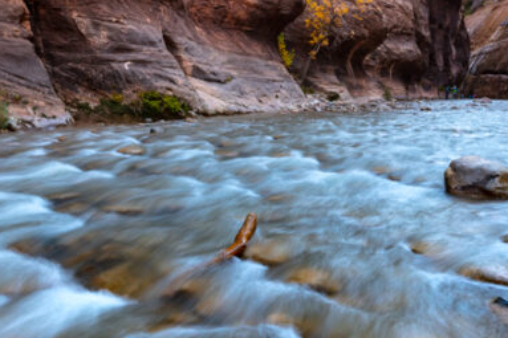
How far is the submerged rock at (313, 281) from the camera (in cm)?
203.5
